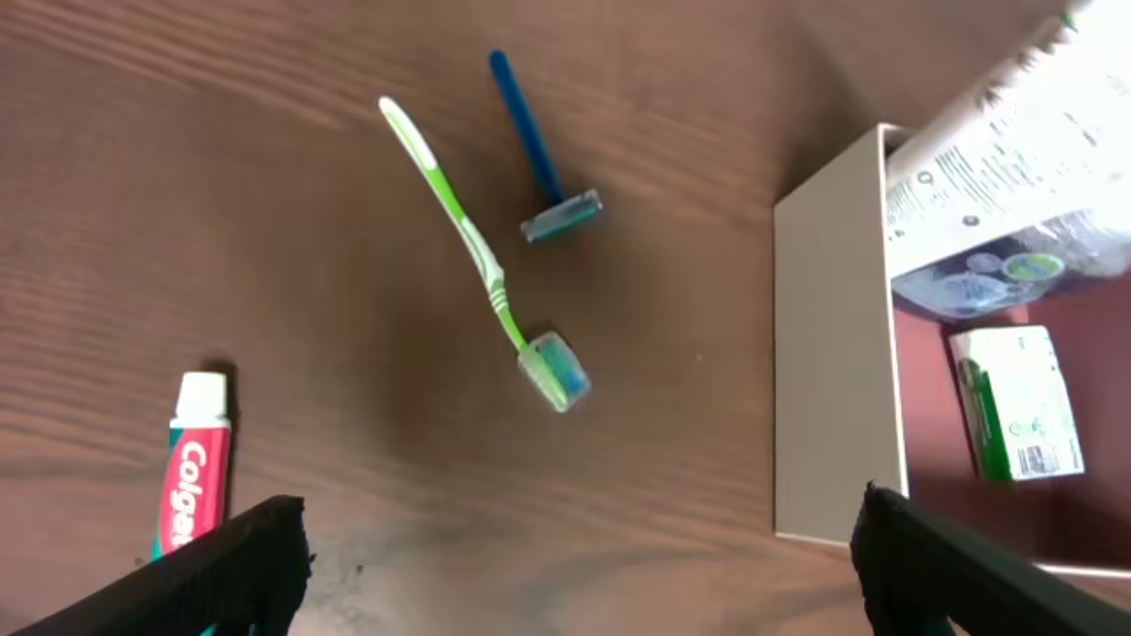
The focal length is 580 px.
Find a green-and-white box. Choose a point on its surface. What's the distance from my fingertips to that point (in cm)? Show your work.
Where the fingertips would meet: at (565, 522), depth ~ 9.5 cm
Green-and-white box: at (1020, 405), depth ~ 32.2 cm
Ahead = object depth - fingertip depth = 32.2 - 9.5 = 22.7 cm
Right of the fingertips ~ 25.6 cm
Down from the fingertips ~ 1.5 cm
Straight-line distance = sqrt(ahead**2 + right**2 + down**2) = sqrt(22.7**2 + 25.6**2 + 1.5**2) = 34.2 cm
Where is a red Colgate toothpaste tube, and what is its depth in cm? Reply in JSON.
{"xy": [197, 477], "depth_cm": 23.2}
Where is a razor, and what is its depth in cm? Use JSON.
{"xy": [539, 149], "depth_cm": 31.8}
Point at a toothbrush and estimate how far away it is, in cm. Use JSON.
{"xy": [479, 257], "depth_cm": 29.1}
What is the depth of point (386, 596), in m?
0.253
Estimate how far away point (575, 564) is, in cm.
27.5
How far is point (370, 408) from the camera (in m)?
0.271
